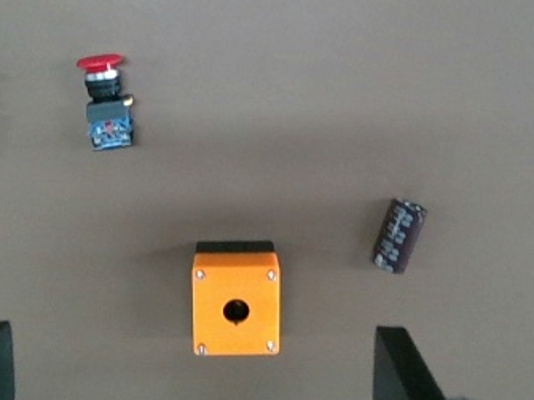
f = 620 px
In camera coordinates, the orange box at <233, 274> has a depth of 507 mm.
Measured point to point, the orange box at <233, 274> and the red cap at <102, 62> are 204 mm apart.
The true width of the orange box at <233, 274> is 71 mm.
The red cap at <102, 62> appears at a camera distance of 507 mm.
